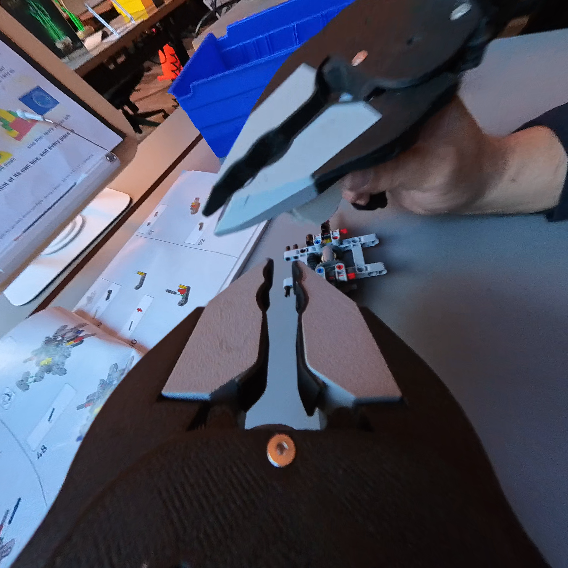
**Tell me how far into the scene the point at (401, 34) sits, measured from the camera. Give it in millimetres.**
111 millimetres

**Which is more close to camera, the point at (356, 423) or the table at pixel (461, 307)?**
the point at (356, 423)

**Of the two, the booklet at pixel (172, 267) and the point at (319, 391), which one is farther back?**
the booklet at pixel (172, 267)

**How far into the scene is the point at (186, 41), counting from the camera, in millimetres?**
2325 millimetres

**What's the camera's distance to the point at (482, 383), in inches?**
6.0 inches

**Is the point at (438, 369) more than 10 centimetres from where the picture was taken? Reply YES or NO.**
YES

